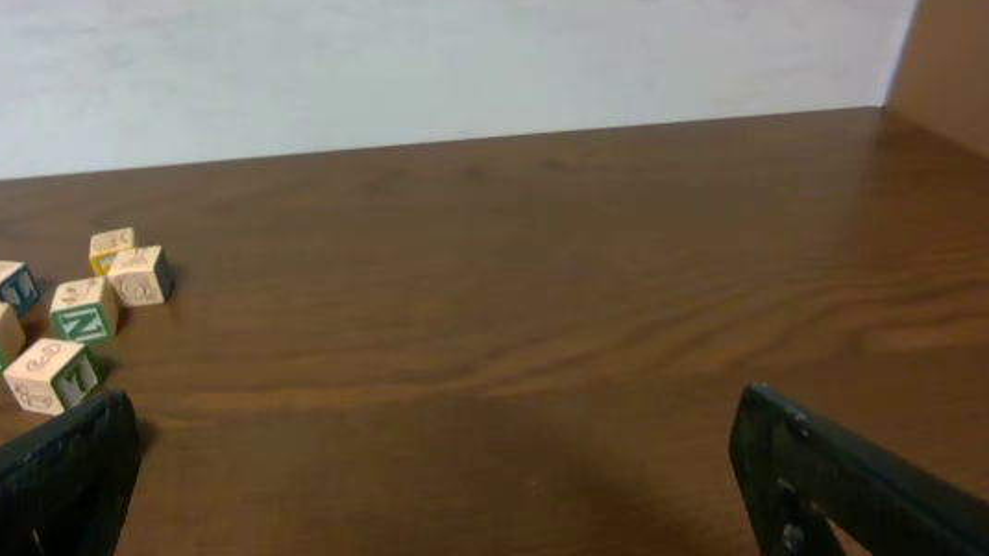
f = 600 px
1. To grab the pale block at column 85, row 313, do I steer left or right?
left
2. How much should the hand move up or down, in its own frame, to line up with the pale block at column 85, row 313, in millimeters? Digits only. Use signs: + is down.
133
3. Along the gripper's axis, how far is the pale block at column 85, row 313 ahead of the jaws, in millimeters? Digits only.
236
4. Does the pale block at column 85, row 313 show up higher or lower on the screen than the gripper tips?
higher
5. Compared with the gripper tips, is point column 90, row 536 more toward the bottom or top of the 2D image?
bottom
